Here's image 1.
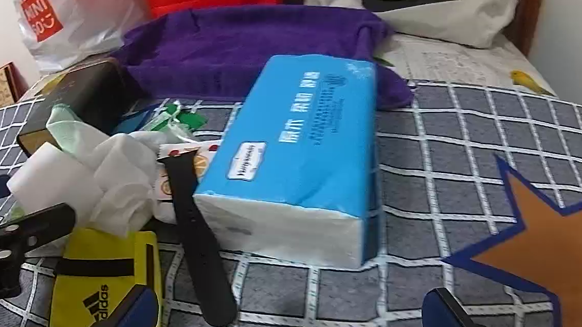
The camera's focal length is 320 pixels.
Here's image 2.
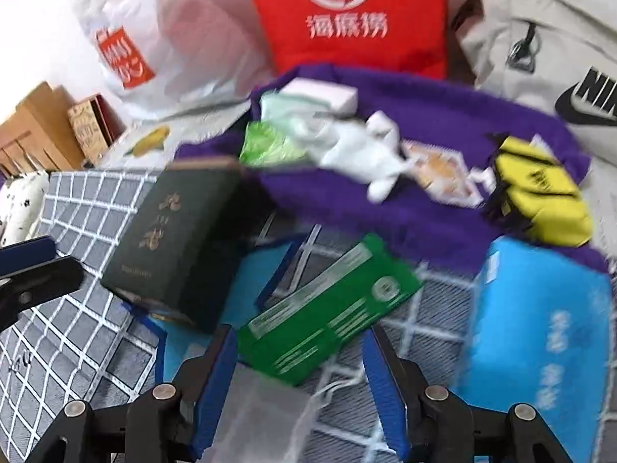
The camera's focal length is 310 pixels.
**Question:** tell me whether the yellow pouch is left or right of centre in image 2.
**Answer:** right

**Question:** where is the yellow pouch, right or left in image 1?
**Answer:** left

